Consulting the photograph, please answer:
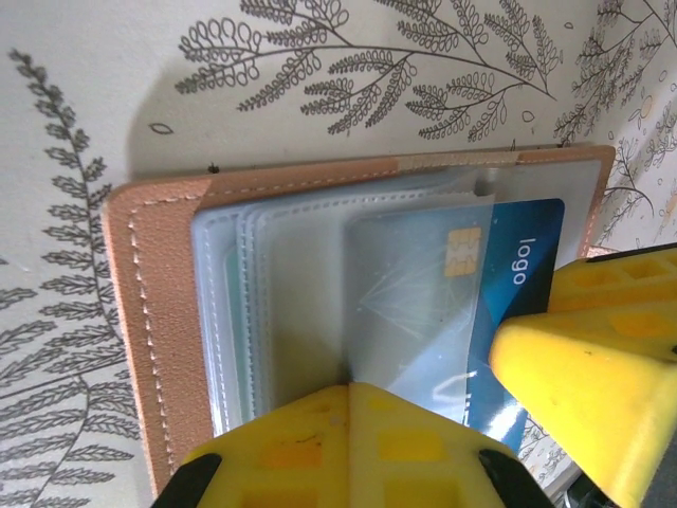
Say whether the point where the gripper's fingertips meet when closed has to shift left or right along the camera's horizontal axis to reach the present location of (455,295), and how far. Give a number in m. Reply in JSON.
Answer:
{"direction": "right", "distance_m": 0.024}

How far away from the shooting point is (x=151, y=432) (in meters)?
0.08

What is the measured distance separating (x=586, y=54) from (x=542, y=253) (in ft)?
0.25

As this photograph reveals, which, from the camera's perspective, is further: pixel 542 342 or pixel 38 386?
pixel 542 342

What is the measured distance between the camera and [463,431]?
6.9 centimetres

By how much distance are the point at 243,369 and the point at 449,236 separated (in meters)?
0.05

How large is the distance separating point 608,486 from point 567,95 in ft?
0.36

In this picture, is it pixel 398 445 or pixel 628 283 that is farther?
pixel 628 283

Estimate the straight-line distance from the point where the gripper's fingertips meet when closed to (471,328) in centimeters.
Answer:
3.5

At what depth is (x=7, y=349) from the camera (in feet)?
0.20

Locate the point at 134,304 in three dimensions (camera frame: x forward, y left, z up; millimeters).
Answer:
(67, 34, -8)

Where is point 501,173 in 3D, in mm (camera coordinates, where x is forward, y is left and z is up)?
(113, -44, 22)

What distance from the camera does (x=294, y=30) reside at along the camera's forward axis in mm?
70

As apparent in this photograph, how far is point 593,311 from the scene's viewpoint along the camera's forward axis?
0.10 metres

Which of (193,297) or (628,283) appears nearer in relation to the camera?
(193,297)

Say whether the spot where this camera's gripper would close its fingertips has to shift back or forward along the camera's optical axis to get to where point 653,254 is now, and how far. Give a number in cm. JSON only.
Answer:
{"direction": "forward", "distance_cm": 1.9}

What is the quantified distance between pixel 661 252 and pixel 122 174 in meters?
0.13

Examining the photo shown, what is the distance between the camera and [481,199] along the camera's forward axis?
9.0 cm

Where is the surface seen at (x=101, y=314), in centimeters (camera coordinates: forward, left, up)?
(6.7, 4.0, -1.0)

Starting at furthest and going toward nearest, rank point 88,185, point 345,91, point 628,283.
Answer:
point 628,283 → point 345,91 → point 88,185

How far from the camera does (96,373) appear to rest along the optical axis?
0.230 feet

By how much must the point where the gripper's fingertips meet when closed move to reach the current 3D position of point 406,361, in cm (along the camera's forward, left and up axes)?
(0.4, -1.4, 0.9)

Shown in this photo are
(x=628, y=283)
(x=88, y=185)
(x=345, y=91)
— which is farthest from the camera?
(x=628, y=283)

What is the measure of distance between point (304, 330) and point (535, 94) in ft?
0.32

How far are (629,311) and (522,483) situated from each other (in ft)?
0.18

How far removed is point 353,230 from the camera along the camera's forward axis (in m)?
0.08

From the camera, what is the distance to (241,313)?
2.87 inches
